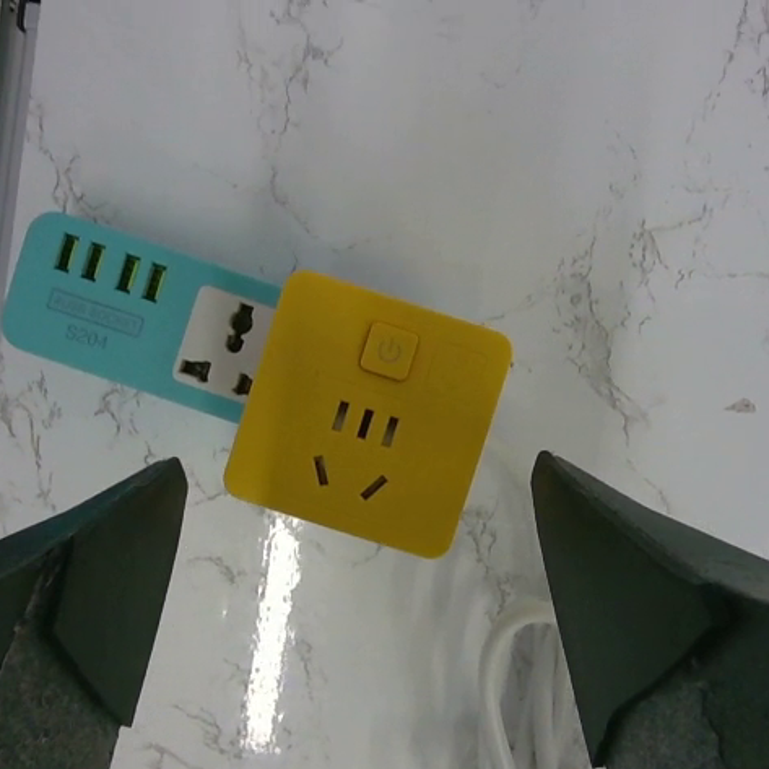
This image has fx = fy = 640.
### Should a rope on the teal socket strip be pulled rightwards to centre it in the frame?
yes

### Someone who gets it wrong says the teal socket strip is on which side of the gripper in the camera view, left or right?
right

